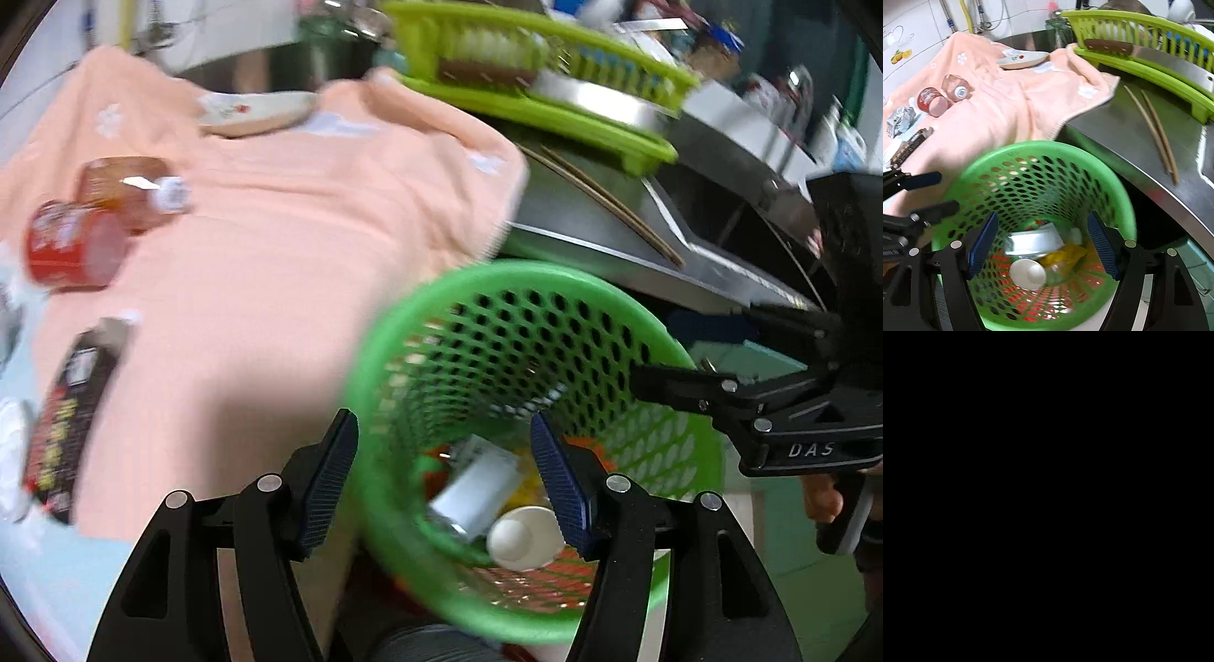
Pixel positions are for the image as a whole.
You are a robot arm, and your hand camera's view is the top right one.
1. Where along the depth axis is the green basket at (981, 163), counting from the camera, in millimetres? Answer in a sentence.
Seen from the camera, the green basket at (981, 163) lies at a depth of 239 millimetres.
2. Where along the depth axis is the white cup at (1028, 274), counting from the camera, in millimetres? Answer in a sentence.
Seen from the camera, the white cup at (1028, 274) lies at a depth of 255 millimetres.
3. Where along the depth axis is the peach towel at (1004, 109), counting from the camera, in millimetres? Answer in a sentence.
Seen from the camera, the peach towel at (1004, 109) lies at a depth of 245 millimetres.
4. Where along the depth axis is the bottle at (957, 89), counting from the camera, in millimetres? Answer in a sentence.
Seen from the camera, the bottle at (957, 89) lies at a depth of 300 millimetres.
5. Where along the depth axis is the silver carton at (1035, 242), counting from the camera, in millimetres? Answer in a sentence.
Seen from the camera, the silver carton at (1035, 242) lies at a depth of 324 millimetres.
6. Where along the depth axis is point (1028, 59), counting from the camera, in millimetres? Answer in a sentence.
Seen from the camera, point (1028, 59) lies at a depth of 484 millimetres.
7. What's the distance to point (988, 141) from the camera position, in millimetres? Answer in a sentence.
The depth of point (988, 141) is 234 millimetres.
